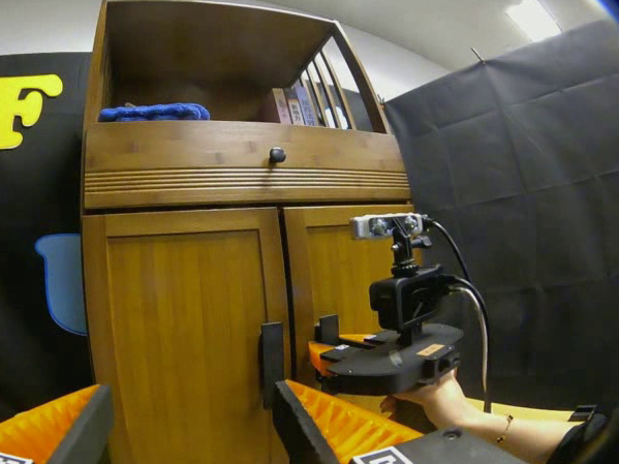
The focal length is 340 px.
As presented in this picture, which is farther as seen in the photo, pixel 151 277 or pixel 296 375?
pixel 296 375

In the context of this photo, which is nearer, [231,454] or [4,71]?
[231,454]

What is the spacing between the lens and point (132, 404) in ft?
1.16

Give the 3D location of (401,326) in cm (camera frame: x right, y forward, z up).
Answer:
(10.3, 32.9, -10.7)

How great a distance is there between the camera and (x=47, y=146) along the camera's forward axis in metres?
0.66

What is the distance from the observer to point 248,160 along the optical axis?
0.49 meters

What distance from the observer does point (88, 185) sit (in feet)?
1.20

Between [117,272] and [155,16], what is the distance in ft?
2.37

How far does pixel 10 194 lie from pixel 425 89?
177.5cm

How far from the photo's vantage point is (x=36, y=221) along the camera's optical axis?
2.029 ft

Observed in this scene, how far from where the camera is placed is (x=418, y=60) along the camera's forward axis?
2.67 meters

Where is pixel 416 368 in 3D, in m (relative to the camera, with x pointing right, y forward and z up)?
(0.113, 0.281, -0.139)

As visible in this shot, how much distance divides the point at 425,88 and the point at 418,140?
309 mm

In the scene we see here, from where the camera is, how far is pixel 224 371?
1.397 ft

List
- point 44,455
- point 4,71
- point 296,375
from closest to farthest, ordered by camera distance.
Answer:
1. point 44,455
2. point 296,375
3. point 4,71

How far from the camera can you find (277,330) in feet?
1.47

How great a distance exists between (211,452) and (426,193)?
138.2 centimetres

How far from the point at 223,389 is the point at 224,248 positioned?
0.774 feet

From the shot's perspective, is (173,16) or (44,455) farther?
(173,16)

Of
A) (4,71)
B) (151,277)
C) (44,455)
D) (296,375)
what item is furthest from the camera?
(4,71)

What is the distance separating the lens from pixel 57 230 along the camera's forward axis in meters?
0.65

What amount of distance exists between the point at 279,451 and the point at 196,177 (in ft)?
1.73

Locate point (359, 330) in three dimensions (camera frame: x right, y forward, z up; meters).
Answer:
(0.094, 0.544, -0.184)
